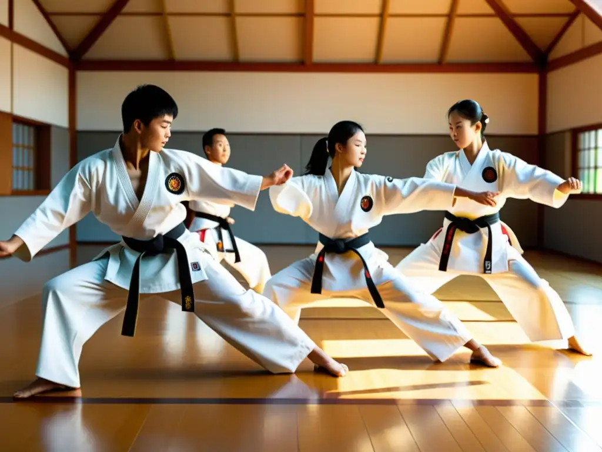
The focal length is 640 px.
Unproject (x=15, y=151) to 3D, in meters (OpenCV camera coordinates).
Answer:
(-3.71, -0.97, 8.27)

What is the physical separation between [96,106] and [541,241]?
7.10 meters

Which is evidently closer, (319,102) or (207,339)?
(207,339)

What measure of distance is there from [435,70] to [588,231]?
333 centimetres

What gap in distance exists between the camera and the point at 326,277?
9.62ft

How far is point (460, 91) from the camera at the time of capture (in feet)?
31.7

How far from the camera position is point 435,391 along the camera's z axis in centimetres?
253

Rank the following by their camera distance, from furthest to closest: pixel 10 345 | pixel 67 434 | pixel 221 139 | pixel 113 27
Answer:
1. pixel 113 27
2. pixel 221 139
3. pixel 10 345
4. pixel 67 434

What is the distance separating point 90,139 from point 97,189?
7755 mm

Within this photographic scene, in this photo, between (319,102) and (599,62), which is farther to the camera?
(319,102)

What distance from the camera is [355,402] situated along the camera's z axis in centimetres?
239

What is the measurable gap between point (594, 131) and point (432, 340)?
6.32 meters

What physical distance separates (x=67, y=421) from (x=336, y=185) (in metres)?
1.51

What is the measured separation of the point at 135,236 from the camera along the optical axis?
2582mm

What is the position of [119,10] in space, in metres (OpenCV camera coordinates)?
(-2.54, -3.00, 8.87)

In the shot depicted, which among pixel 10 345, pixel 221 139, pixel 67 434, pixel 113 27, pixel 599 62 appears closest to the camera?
pixel 67 434

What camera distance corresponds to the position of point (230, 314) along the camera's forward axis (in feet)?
8.64

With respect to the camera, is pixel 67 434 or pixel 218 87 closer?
pixel 67 434

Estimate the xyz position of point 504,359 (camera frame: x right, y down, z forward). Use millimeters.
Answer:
(979, 642, 3064)

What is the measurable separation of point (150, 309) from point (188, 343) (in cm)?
106

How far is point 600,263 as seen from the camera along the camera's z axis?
296 inches

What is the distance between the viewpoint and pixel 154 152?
2551 mm

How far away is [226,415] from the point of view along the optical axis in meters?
2.24
